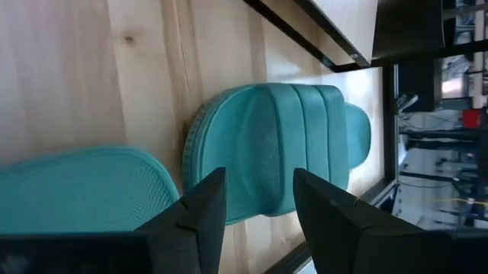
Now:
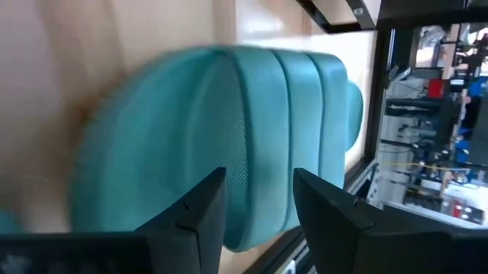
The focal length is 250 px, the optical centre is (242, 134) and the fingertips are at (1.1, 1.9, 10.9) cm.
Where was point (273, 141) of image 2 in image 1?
[295, 148]
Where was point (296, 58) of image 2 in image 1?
[307, 88]
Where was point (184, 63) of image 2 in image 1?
[237, 95]
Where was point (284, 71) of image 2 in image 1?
[299, 97]
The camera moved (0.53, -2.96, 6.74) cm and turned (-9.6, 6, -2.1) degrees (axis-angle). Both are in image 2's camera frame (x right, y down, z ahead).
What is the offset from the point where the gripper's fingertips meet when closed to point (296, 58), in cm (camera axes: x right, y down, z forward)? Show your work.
In image 1: (307, 88)
Lens distortion: small
Corrected for the turn = (307, 88) rotated by (9.6, -6, 2.1) degrees = (284, 46)
Disparity in x = 284 - 296 = -12 px
Pixels from centre = 284 - 242 = 42 px
Depth = (focal length · move right - pixels from centre · move ahead) / disparity = (250 · 0.53 - 42 · 6.74) / (-12) = (132.5 - 283.08) / (-12) = -150.58 / (-12) = 12.5 cm
Right of the camera = (x - centre x) · depth / focal length = (296 - 242) · 12.5 / 250 = 2.7 cm
Down from the camera = (y - centre y) · depth / focal length = (58 - 134) · 12.5 / 250 = -3.8 cm
From the fingertips = (right, down, depth) - fingertips = (2.7, -3.8, 12.5) - (1.1, 1.9, 10.9) = (1.6, -5.7, 1.6) cm
If I closed now, would that point be between the fingertips? no
